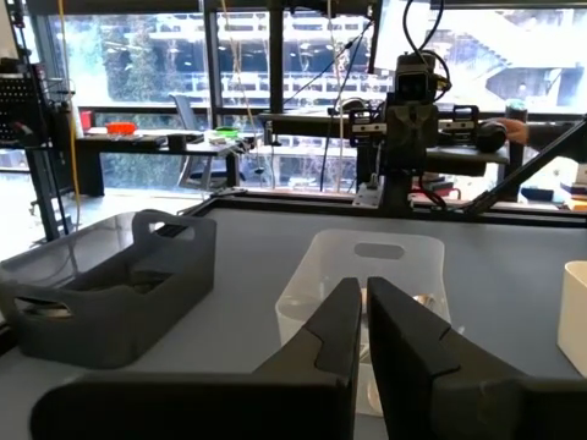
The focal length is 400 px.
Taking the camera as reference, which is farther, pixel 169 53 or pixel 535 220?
pixel 169 53

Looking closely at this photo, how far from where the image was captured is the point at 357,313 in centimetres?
8.1

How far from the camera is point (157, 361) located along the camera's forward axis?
36.8 cm

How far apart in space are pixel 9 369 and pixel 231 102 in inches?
112.61

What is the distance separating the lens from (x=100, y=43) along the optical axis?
304.0 cm

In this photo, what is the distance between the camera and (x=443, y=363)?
0.060 metres

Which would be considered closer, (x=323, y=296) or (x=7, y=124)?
(x=323, y=296)

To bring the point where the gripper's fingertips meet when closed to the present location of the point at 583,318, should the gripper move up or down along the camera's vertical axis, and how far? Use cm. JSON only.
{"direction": "down", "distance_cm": 6.4}

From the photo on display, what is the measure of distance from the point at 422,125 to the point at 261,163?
237.9 cm

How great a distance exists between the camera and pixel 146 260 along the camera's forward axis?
1.745 ft

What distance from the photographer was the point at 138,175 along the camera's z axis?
10.838 ft

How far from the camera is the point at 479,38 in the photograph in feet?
8.022

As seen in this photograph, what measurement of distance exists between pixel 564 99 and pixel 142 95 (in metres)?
3.022

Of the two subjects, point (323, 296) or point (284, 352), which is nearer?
point (284, 352)

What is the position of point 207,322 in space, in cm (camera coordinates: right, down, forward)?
(-9.1, 10.8, 42.7)

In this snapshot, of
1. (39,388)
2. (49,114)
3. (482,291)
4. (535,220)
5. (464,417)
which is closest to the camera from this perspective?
(464,417)

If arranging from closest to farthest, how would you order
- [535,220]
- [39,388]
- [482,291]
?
[39,388] → [482,291] → [535,220]

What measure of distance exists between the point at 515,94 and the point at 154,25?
2579 millimetres

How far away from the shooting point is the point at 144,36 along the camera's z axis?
117.43 inches

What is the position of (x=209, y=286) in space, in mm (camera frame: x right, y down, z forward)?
(-98, 79, 478)

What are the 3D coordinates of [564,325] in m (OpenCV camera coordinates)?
(0.257, 0.101, 0.353)

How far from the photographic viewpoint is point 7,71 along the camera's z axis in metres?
2.285

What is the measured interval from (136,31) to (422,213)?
298.0 cm

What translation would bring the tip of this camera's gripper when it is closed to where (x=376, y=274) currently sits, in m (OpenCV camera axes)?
(0.076, 0.042, 0.336)

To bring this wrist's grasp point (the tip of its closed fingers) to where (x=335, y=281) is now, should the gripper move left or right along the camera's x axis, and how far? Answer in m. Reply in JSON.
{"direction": "right", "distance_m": 0.031}

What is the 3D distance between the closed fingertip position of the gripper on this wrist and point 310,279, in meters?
0.299

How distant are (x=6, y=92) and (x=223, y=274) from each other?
2.450 meters
